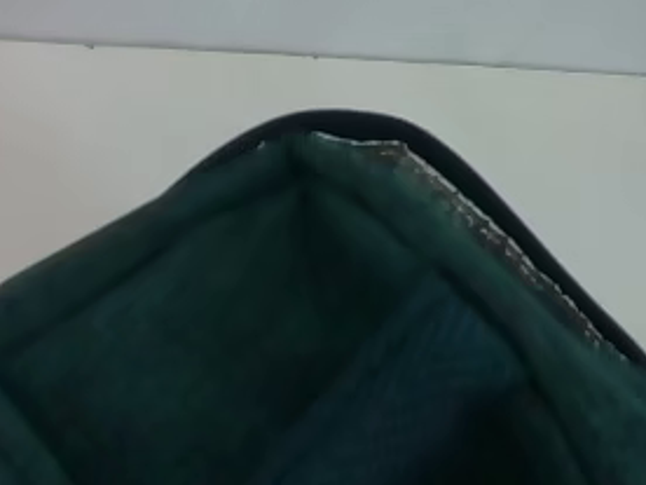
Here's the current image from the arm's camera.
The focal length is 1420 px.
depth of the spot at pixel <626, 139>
~0.809 metres

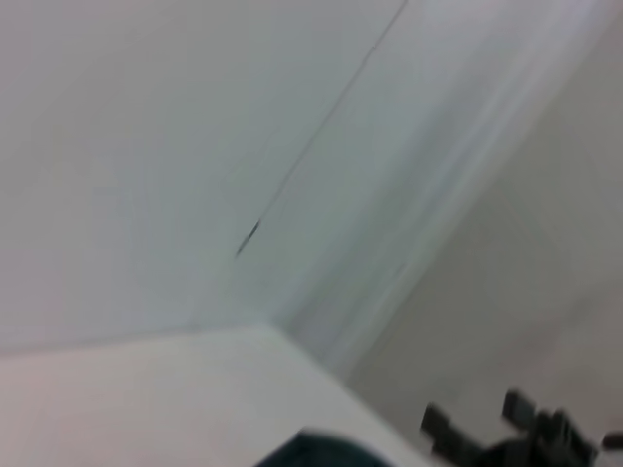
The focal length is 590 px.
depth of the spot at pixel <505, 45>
~0.863 metres

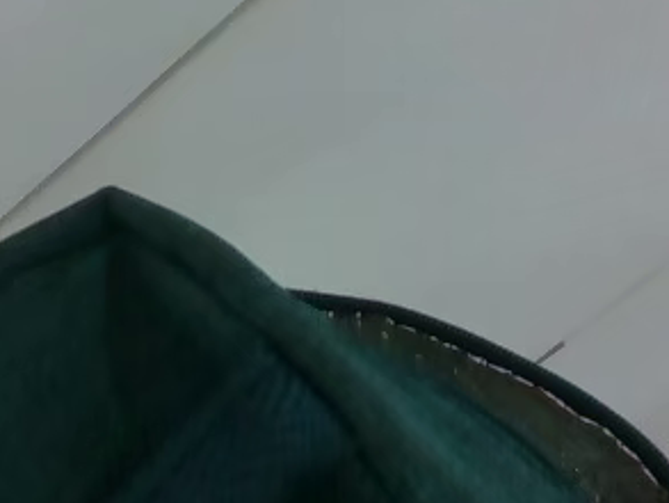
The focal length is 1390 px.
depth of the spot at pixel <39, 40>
~0.437 metres

